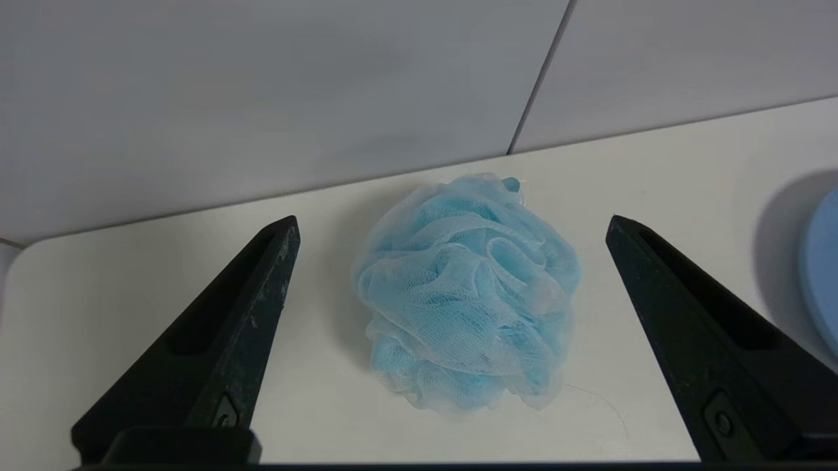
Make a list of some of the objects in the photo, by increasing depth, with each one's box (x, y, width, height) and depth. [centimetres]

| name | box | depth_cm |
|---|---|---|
| blue mesh bath sponge | [351, 174, 229, 237] | 21.9 |
| blue round plate | [799, 189, 39, 167] | 32.1 |

